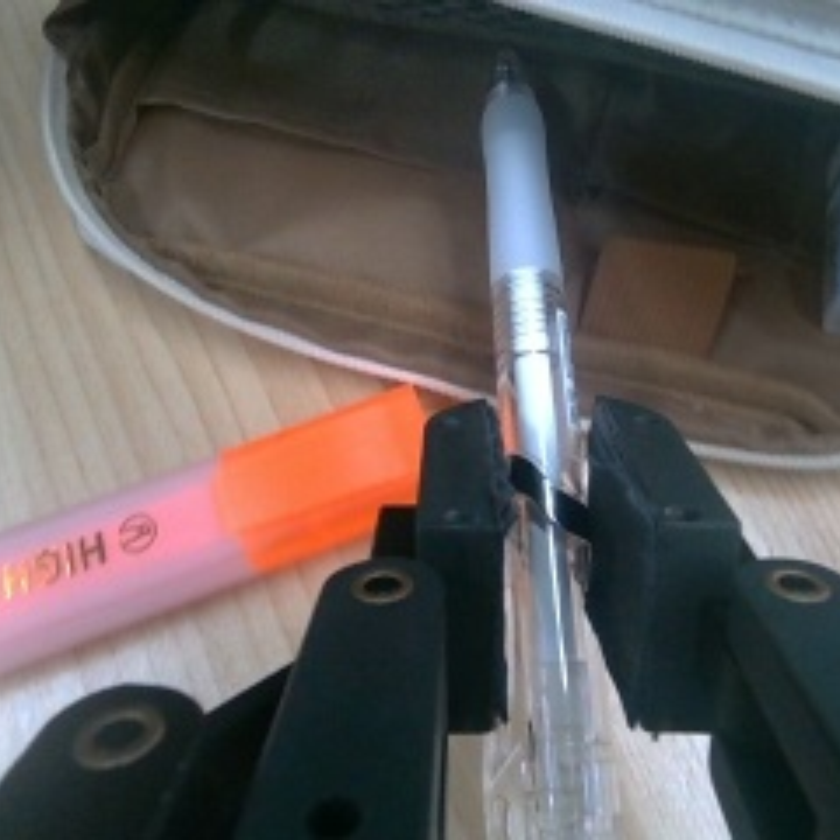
<question>Which thirds line could the pouch reach without crossing the centre of the frame: right or left?
(1) right
(2) left</question>
<answer>(2)</answer>
<question>Suppose the image were accidentally flipped left-to-right. On which side of centre would the pouch then be, right or left?
(1) left
(2) right</question>
<answer>(2)</answer>
